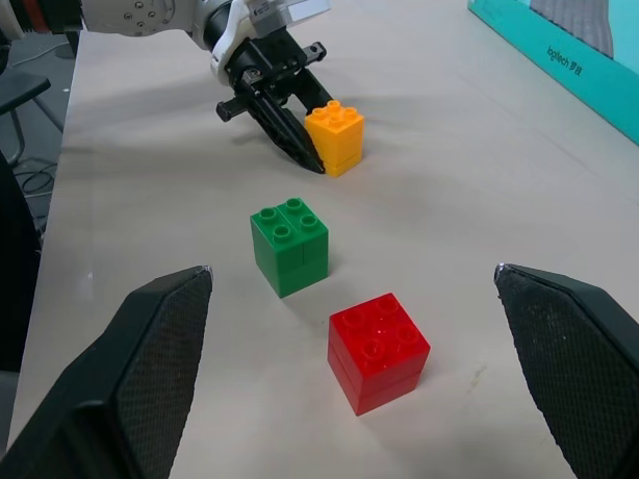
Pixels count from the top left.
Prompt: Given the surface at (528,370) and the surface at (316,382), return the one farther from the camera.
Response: The surface at (316,382)

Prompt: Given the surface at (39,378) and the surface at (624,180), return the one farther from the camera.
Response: The surface at (624,180)

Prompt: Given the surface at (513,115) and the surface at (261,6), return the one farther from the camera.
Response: The surface at (513,115)

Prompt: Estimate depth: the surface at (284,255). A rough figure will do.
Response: 198 millimetres

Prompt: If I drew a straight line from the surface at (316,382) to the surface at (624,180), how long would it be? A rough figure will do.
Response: 273 millimetres

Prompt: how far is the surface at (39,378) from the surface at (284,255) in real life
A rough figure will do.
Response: 125 millimetres

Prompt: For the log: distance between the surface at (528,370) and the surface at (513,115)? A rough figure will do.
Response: 333 millimetres

